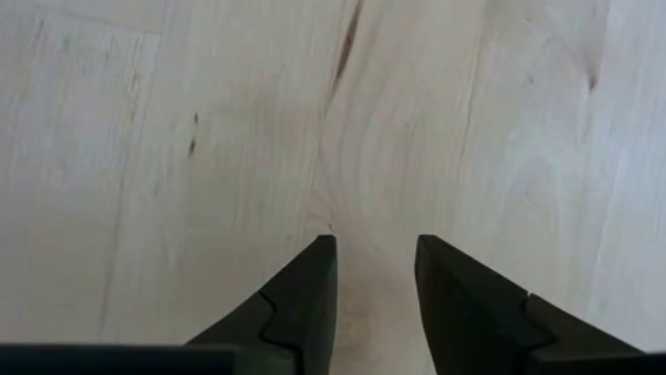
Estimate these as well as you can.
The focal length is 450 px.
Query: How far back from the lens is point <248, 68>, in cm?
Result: 12.2 cm.
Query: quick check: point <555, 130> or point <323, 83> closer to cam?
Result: Point <323, 83>.
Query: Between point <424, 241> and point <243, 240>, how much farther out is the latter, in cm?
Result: 2.0 cm.
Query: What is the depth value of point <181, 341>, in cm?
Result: 11.7 cm.
